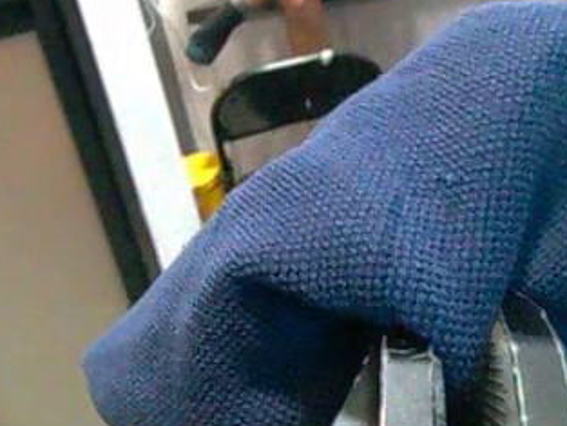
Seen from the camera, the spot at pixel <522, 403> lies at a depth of 8 cm.
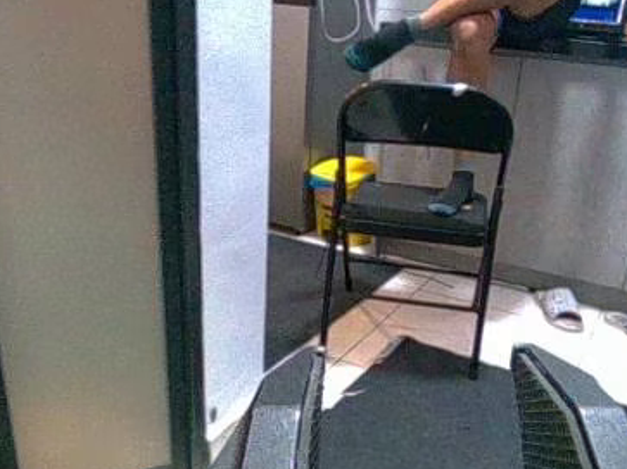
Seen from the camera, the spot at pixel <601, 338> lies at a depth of 179 cm.
